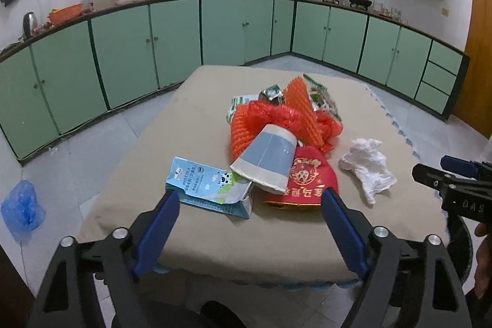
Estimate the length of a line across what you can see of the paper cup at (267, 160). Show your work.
True size ≈ 7.7 cm
Endpoints: (255, 183), (286, 130)
Apparent size = √((286 - 255)² + (183 - 130)²) = 61 px
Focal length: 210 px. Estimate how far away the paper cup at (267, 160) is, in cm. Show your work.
Depth = focal length · true size / apparent size = 210 · 7.7 / 61 = 26.5 cm
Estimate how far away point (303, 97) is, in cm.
33.2
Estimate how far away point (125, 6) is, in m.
1.00
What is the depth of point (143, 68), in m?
1.35
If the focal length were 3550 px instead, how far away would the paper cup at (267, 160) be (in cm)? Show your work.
Depth = focal length · true size / apparent size = 3550 · 7.7 / 61 = 448.1 cm
